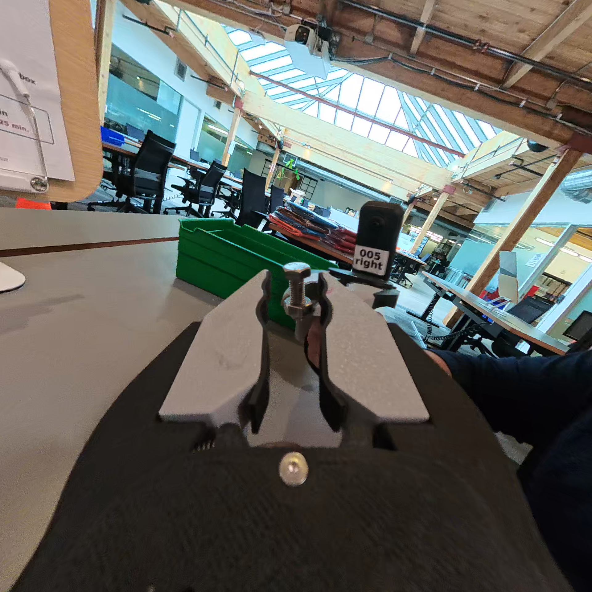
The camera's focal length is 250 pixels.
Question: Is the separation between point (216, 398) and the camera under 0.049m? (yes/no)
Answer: No

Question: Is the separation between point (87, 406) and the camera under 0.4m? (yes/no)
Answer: Yes

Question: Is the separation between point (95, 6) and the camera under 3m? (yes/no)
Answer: No

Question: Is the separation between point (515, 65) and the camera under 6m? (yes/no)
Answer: Yes

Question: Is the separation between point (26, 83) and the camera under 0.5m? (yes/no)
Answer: Yes

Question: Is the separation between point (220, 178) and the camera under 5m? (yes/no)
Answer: Yes

